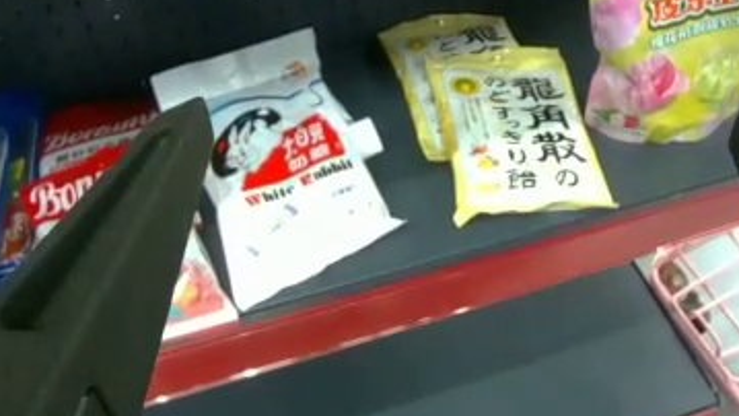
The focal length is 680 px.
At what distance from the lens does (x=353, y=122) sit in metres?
0.614

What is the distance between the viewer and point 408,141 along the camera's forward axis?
0.592 meters

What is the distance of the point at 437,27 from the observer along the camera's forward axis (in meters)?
0.671

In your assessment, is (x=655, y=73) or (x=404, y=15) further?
(x=404, y=15)

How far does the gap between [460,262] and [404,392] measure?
38.8 centimetres

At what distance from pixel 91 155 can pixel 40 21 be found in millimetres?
140

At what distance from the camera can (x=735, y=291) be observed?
1.031 meters

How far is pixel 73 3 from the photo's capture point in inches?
23.13

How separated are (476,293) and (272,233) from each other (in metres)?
0.164

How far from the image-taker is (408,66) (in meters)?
0.631

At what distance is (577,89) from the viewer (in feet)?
2.029

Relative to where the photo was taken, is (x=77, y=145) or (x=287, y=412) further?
(x=287, y=412)

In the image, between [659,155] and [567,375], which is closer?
[659,155]

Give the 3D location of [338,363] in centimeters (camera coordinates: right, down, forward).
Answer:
(-3.7, 19.8, 88.8)

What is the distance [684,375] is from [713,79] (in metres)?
0.464

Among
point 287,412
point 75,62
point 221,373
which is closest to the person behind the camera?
point 221,373

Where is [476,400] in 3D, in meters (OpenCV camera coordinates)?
(0.135, 0.238, 0.850)

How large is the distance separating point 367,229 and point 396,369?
0.405 meters

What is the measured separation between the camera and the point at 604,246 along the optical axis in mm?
541

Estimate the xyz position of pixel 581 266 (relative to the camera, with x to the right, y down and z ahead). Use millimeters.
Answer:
(173, 48, 544)

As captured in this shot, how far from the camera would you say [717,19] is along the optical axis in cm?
50.7

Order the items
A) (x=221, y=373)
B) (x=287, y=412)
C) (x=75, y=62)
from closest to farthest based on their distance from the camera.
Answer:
(x=221, y=373)
(x=75, y=62)
(x=287, y=412)

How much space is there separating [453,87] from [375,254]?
17.3cm
